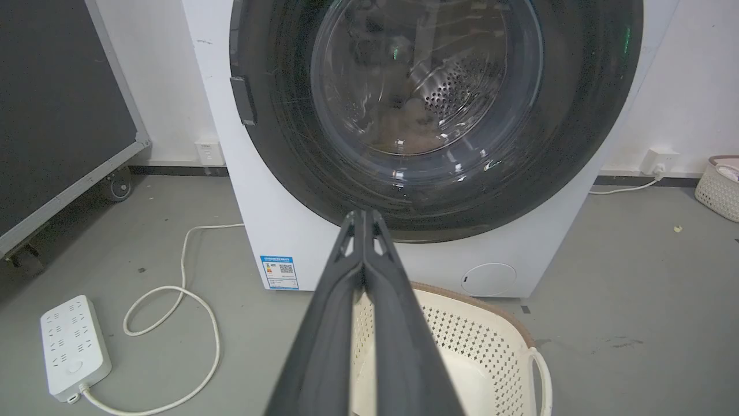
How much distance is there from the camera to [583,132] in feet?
1.155

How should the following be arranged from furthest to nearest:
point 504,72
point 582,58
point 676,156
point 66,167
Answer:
point 676,156 > point 66,167 > point 504,72 > point 582,58

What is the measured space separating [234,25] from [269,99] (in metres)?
0.091

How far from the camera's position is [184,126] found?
3.372 ft

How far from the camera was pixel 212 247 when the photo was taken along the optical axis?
812mm

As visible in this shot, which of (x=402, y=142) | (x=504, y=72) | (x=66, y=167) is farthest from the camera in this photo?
(x=66, y=167)

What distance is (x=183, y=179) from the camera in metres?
1.126

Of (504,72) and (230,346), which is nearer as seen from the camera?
(504,72)

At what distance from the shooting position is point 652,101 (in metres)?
0.883

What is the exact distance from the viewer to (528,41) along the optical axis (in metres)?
0.356

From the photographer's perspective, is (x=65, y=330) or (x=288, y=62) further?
(x=65, y=330)

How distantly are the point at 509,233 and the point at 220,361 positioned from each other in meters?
0.616

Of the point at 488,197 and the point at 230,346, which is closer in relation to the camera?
the point at 488,197

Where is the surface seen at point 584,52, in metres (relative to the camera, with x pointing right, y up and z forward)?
(0.250, 0.172, 0.311)

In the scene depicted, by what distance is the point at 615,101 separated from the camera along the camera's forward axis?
12.82 inches

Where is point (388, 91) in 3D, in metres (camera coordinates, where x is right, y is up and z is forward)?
(0.033, 0.169, 0.428)

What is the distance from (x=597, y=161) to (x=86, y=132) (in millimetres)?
1278

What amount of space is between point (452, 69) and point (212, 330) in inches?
27.13

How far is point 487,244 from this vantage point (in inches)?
21.38

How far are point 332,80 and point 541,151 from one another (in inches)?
12.07

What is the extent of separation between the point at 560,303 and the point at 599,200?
558 mm

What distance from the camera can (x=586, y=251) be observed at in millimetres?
794

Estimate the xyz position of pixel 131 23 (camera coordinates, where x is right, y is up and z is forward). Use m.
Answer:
(-0.732, 0.556, 0.831)
